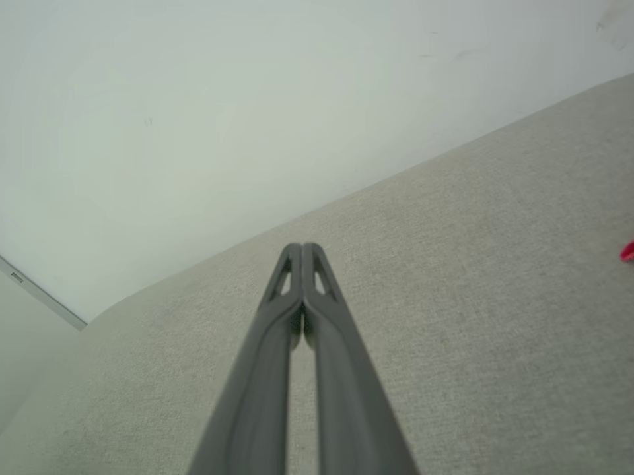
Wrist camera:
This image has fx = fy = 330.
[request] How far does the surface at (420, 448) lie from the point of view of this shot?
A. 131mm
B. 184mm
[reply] B
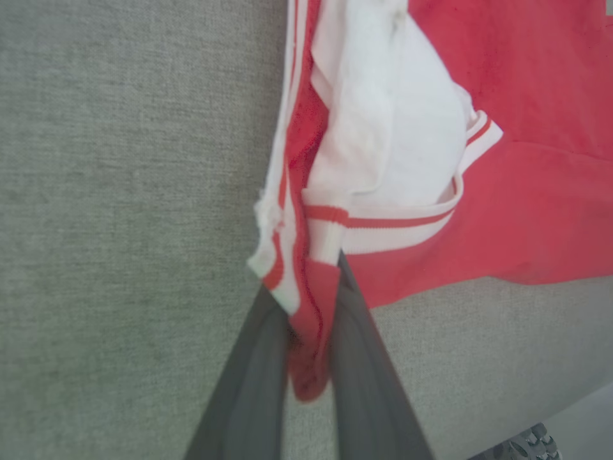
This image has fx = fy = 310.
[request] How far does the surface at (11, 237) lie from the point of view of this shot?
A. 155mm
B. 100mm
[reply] B
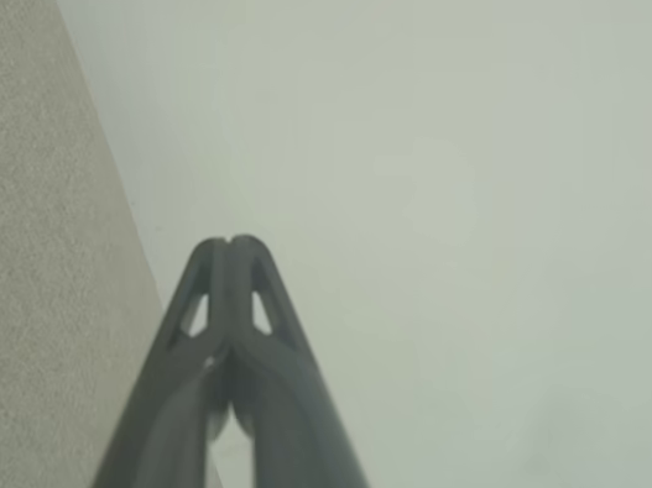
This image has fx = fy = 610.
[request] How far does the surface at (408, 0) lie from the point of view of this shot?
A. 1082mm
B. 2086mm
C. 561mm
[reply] C
